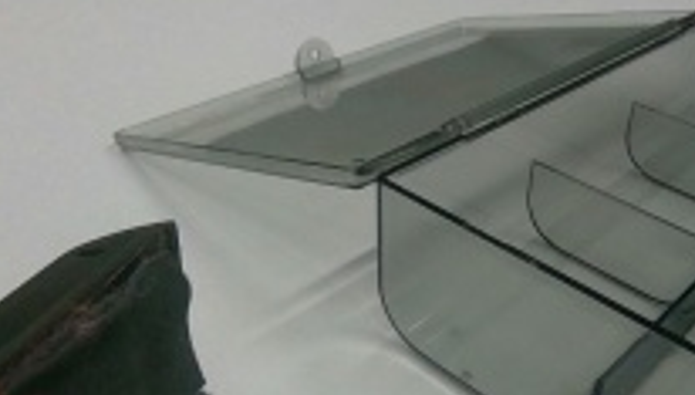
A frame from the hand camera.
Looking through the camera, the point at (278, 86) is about 304 millimeters away.
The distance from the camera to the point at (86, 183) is 247 millimeters.
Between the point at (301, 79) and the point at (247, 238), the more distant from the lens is the point at (301, 79).
